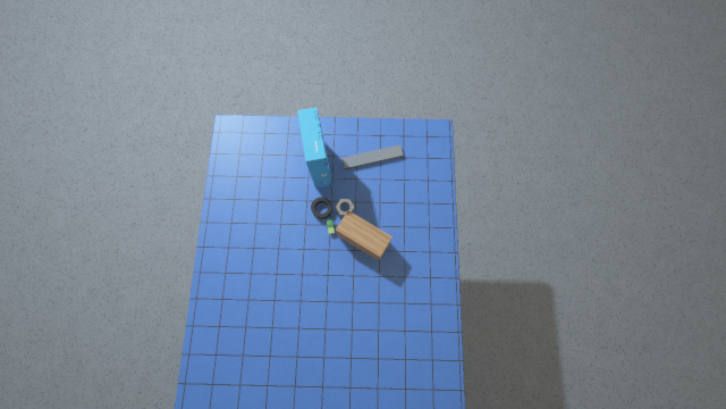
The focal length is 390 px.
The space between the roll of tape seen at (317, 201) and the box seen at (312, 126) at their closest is 30 millimeters.
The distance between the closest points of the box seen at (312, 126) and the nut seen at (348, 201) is 47 millimeters.
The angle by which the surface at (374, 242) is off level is 0 deg.
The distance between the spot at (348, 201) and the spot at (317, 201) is 76 millimeters.
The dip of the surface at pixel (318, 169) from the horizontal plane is 90 deg.
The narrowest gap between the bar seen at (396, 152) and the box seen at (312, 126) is 36 millimeters.
